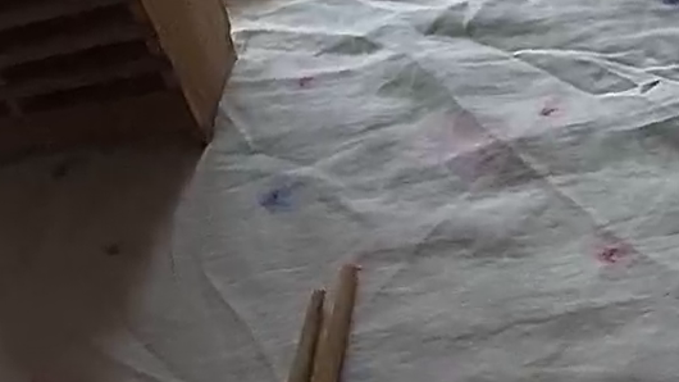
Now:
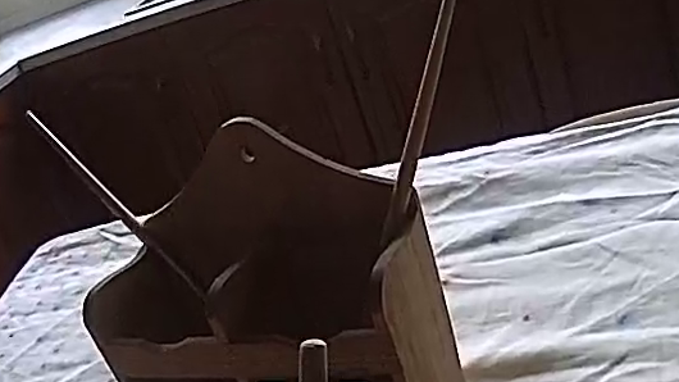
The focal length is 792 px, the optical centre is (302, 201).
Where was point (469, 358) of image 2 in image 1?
out of view
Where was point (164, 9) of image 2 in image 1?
out of view
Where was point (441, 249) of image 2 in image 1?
out of view
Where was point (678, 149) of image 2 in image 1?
out of view
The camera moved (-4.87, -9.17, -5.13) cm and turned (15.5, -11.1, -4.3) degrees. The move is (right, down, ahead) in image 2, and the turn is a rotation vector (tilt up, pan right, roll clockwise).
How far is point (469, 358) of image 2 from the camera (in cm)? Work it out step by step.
Same point in image 1: out of view, so can't triangulate
Depth by eye ~ 43.7 cm
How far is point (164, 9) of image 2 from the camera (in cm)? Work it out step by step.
Same point in image 1: out of view, so can't triangulate
Depth by eye ~ 154.1 cm
